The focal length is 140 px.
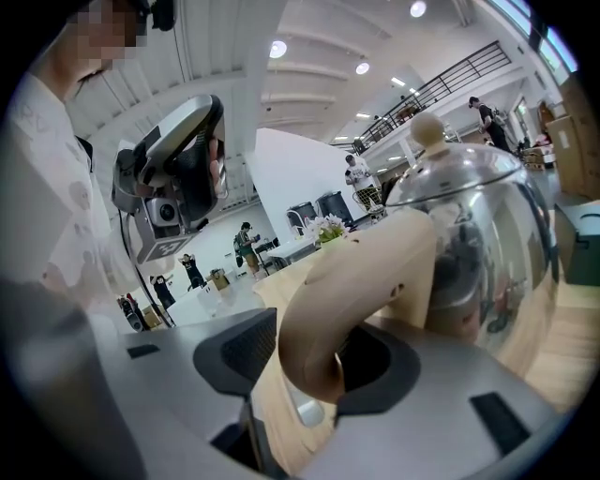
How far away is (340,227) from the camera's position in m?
0.674

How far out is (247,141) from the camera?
6.562 ft

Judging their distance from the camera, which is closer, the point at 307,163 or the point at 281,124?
the point at 307,163

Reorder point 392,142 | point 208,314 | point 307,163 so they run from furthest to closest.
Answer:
point 392,142 → point 307,163 → point 208,314

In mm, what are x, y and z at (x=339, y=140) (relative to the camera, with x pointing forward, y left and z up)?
(5904, -1802, 4794)

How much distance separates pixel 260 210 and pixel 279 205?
2.834m

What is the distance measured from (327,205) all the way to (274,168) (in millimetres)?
1426

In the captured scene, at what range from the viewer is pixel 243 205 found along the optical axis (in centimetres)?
518.8

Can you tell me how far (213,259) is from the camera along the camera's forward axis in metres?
4.746

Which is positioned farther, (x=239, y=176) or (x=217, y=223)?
(x=217, y=223)

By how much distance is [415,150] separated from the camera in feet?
13.234

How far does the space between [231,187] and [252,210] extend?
5.023ft

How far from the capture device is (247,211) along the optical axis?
17.020 ft

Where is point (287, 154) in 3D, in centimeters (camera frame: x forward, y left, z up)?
(304.5, 36.0, 201.6)

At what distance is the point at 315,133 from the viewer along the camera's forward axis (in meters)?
5.694

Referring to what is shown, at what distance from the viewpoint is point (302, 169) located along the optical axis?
10.349ft

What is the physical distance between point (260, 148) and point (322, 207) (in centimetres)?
195.4
